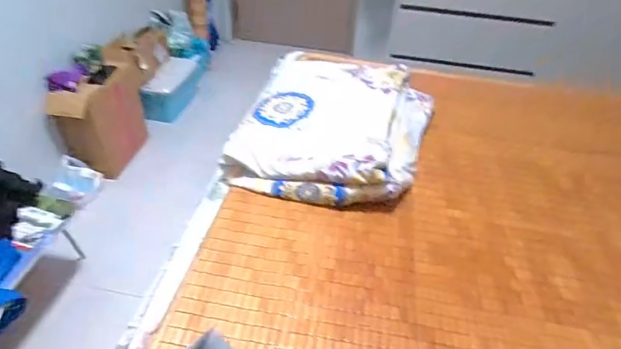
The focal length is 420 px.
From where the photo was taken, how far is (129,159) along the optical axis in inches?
78.28

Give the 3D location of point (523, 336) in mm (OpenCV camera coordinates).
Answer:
(436, 332, 866)

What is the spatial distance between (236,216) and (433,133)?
2.519 feet

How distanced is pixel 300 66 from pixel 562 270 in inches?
39.24

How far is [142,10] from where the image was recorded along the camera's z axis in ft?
7.202

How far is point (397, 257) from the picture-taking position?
1007mm

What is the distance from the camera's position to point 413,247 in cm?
102.8

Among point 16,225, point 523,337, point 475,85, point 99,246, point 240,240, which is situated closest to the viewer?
point 523,337

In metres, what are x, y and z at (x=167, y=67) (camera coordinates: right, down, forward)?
(-0.730, -0.543, 2.145)

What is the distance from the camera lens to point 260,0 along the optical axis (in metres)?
2.727

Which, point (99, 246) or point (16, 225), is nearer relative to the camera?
point (16, 225)

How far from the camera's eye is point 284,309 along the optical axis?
89.6 cm

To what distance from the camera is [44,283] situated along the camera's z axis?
1280 mm

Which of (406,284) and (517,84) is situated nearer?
(406,284)

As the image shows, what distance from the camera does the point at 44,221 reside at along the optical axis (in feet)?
4.251

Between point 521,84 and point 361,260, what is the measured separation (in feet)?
4.741

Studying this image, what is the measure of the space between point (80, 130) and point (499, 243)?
5.203 feet

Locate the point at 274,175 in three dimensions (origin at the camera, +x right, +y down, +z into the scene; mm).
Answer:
(-96, 2, 1123)

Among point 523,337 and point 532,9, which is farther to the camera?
point 532,9

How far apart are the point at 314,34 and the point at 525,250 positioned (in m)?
2.053

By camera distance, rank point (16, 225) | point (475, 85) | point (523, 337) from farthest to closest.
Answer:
point (475, 85)
point (16, 225)
point (523, 337)

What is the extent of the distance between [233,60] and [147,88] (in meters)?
0.729

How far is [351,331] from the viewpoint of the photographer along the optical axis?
86.8cm
